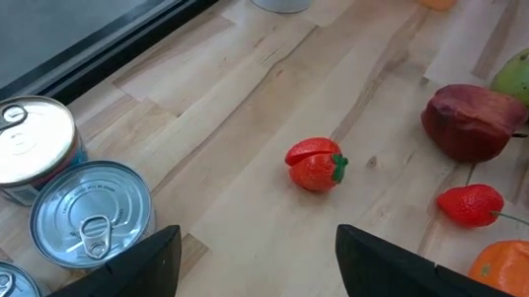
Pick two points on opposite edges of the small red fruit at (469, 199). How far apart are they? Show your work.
True size ≈ 3.4 cm
Edge pixels: (467, 185), (474, 226)
Size in the image = √((474 − 467)² + (226 − 185)²) = 42 px
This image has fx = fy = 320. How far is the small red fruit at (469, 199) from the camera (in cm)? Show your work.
Depth = focal length × true size ÷ size in the image = 320 × 3.4 ÷ 42 = 25.9 cm
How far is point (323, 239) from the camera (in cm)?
26.4
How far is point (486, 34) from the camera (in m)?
0.42
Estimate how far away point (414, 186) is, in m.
0.30
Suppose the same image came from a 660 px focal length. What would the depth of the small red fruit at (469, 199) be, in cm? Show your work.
Depth = focal length × true size ÷ size in the image = 660 × 3.4 ÷ 42 = 53.4 cm
